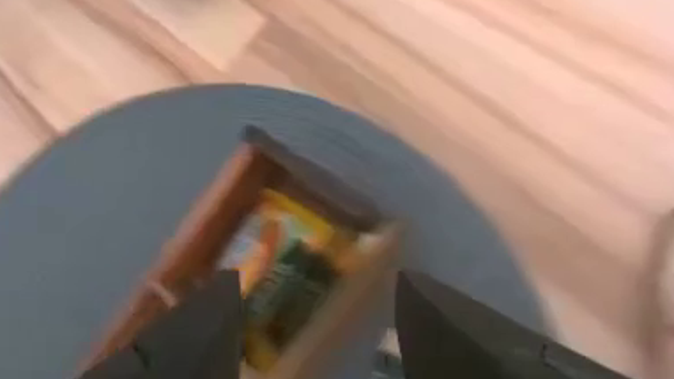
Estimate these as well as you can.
What about the orange sachet at (278,268), within 20 centimeters of the jaw tips? Format: JSON
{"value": true}
